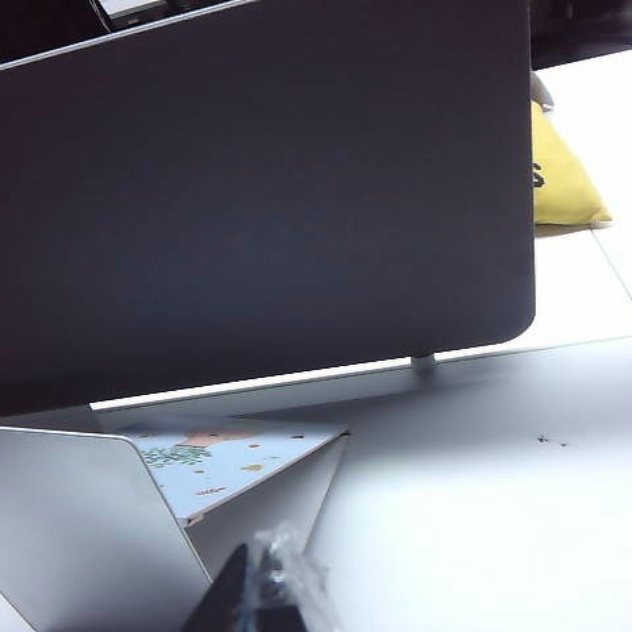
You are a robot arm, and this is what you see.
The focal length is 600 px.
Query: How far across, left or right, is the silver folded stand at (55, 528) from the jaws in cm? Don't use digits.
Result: Fourteen centimetres to the left
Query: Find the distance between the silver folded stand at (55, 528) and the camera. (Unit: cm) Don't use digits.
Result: Thirty-four centimetres
